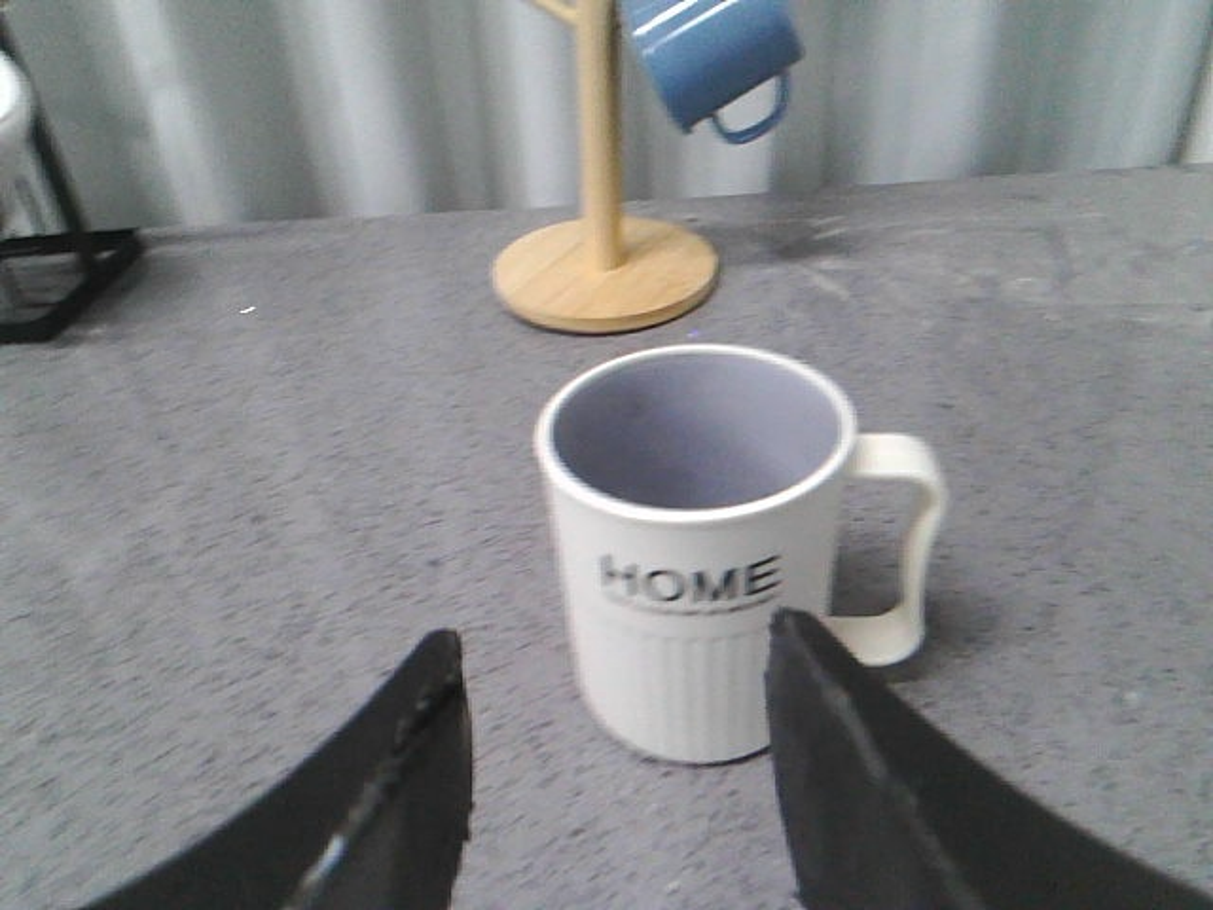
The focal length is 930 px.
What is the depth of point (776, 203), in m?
0.601
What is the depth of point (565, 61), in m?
0.586
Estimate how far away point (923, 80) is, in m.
0.599
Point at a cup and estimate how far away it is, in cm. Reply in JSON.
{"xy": [696, 463], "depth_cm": 28.2}
